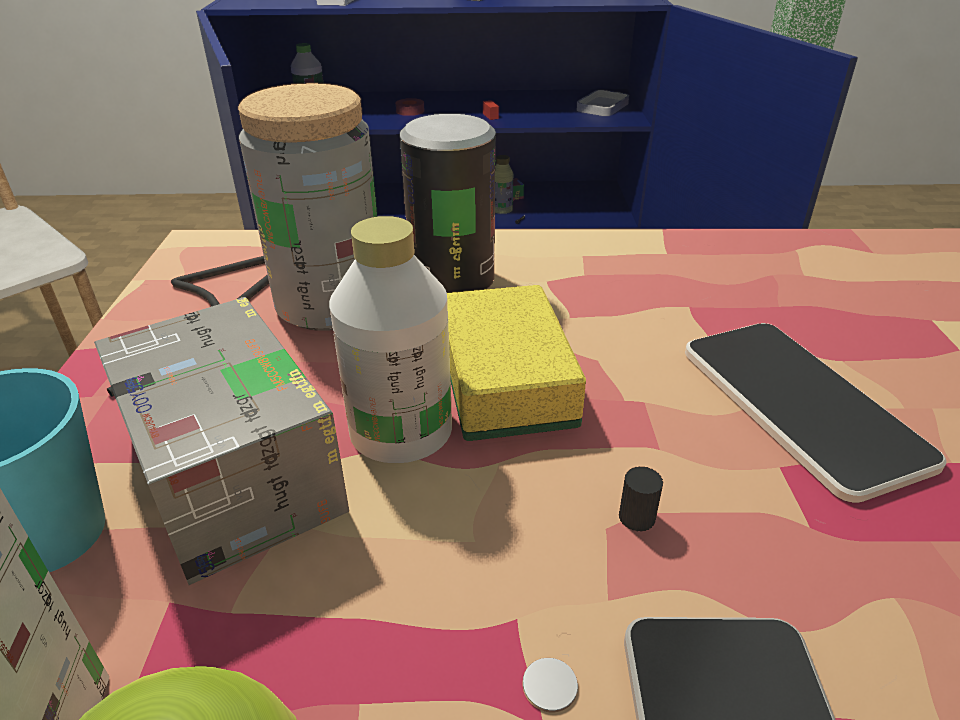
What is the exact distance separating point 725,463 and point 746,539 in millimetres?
53

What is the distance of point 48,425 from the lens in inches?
13.94

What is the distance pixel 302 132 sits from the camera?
0.419m

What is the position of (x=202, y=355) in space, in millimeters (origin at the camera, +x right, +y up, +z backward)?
(-142, 2, -364)

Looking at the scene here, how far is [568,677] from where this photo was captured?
0.293 meters

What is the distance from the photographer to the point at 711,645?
0.976ft

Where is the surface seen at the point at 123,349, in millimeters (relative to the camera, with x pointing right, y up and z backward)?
(-185, 5, -369)

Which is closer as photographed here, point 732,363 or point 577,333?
point 732,363

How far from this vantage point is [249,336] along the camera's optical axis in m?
0.378

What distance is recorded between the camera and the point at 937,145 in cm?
289.5

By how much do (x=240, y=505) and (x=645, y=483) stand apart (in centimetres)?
19.2

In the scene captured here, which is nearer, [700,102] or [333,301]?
[333,301]

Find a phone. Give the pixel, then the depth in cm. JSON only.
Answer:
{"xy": [815, 413], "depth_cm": 41.7}

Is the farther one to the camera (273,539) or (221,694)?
(273,539)

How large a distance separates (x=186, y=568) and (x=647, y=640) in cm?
20.8

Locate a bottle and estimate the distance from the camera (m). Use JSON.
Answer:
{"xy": [392, 346], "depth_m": 0.350}

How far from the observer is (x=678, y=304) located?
531mm

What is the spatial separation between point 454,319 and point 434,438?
87mm

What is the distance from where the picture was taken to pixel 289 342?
0.494m
